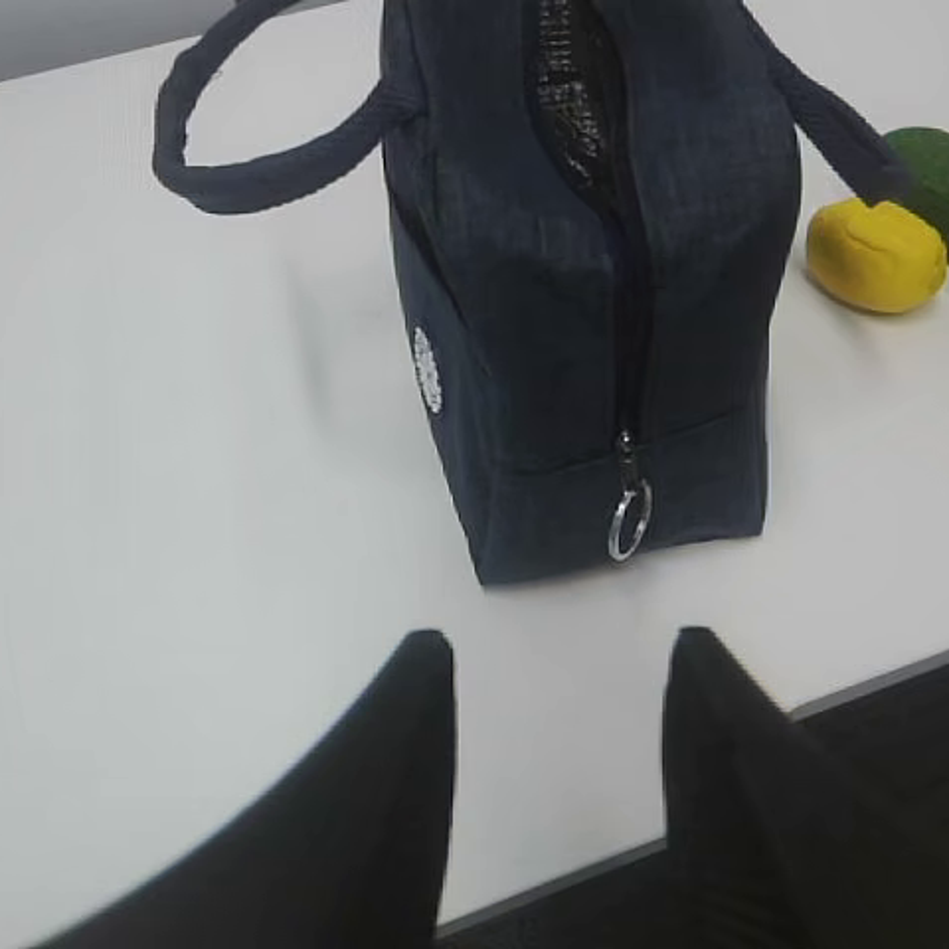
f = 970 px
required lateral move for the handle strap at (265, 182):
left
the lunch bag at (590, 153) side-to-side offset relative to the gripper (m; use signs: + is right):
0.010
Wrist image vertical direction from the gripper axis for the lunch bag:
up
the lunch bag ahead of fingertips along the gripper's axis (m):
0.162
